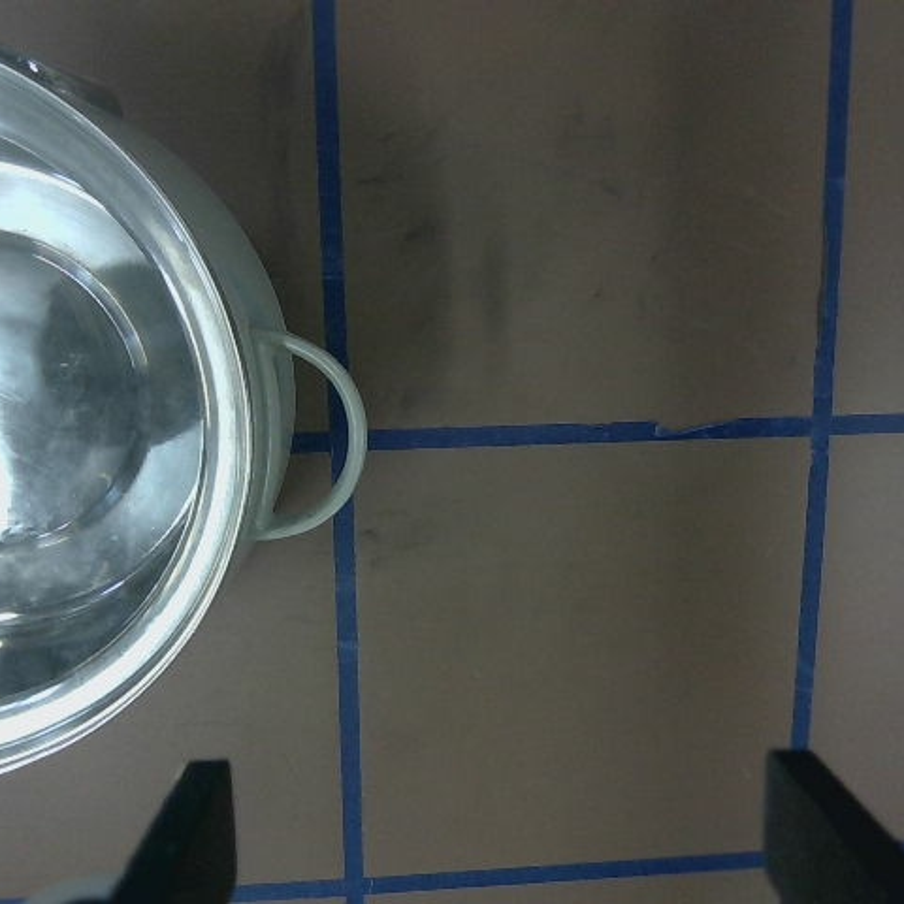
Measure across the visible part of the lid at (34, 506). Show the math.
Real size ≈ 21.2 cm
Edge pixels: (34, 85), (34, 756)
Size in the image = 756 - 85 = 671 px
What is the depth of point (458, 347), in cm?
41.0
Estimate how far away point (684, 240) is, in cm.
40.8
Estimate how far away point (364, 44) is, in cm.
38.4
